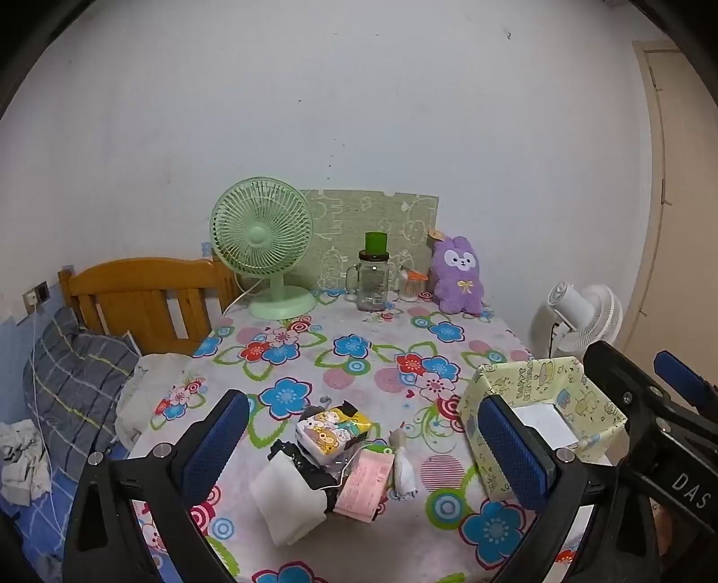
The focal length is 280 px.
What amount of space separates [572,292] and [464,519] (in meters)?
0.741

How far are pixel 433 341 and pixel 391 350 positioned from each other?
0.097 metres

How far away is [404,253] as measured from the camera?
0.756 m

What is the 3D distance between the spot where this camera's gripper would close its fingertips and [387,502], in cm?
21.6

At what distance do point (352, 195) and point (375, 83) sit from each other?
12.88 inches

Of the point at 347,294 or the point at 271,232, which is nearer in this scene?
the point at 271,232

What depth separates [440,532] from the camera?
0.215 m

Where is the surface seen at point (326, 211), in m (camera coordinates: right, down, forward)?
(-0.095, -0.271, 0.693)

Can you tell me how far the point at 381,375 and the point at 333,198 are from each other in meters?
0.474

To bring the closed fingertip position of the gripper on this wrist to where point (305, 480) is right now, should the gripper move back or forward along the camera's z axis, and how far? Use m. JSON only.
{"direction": "forward", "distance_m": 0.108}

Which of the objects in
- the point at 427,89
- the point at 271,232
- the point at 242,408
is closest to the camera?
the point at 242,408

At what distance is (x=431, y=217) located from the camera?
713mm

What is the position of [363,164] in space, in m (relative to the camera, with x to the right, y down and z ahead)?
(0.003, -0.385, 0.640)

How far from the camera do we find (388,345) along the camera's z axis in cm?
54.4

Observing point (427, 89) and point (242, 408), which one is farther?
point (427, 89)

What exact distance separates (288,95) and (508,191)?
0.670 metres

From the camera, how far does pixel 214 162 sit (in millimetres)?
597

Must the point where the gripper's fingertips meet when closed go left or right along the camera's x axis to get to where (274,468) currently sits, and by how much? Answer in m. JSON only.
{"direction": "left", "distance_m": 0.088}

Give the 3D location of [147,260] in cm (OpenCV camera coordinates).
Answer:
(-67.6, -16.8, 66.6)

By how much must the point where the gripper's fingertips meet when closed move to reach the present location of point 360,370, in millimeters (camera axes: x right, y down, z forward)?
(-2, 63, 337)

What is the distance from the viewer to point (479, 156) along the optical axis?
63.0 centimetres

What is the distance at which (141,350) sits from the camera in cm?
79.9

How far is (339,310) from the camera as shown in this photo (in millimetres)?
672

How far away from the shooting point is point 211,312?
78.8 cm

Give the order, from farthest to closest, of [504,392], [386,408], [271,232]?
1. [271,232]
2. [386,408]
3. [504,392]

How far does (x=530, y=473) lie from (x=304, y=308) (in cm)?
62.7
